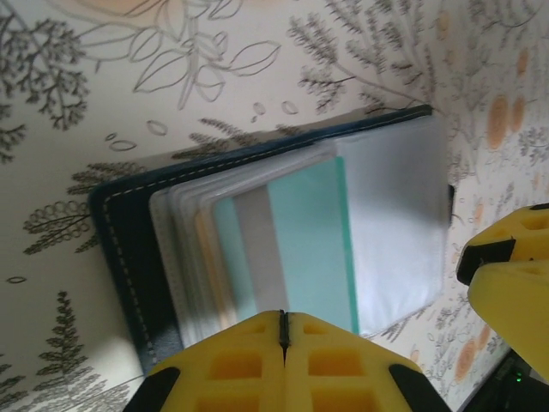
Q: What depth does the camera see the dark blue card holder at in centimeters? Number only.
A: 8.4
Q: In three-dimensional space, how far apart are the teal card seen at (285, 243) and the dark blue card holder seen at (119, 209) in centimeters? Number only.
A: 5.4
